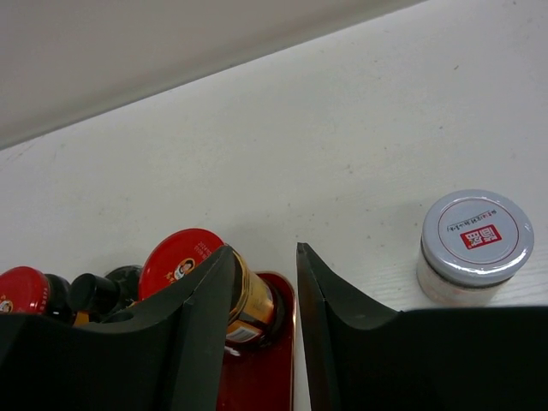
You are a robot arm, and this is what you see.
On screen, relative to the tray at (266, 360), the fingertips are higher.
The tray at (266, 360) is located 191 mm from the end effector's fingertips.
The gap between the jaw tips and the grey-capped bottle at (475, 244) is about 139 mm.
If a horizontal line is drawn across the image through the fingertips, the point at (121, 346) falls below it.
